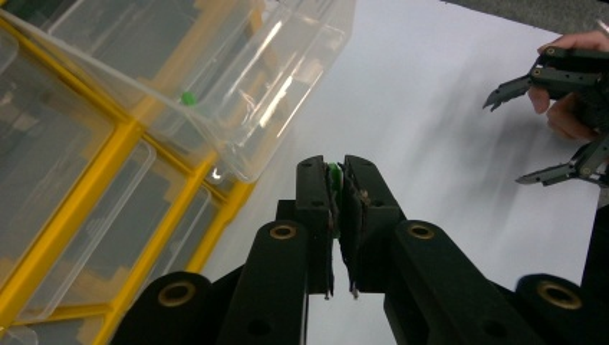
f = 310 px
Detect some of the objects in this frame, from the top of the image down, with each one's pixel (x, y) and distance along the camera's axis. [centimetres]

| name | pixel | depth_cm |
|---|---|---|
| clear plastic drawer | [49, 134] | 14.8 |
| clear plastic drawer | [76, 255] | 18.0 |

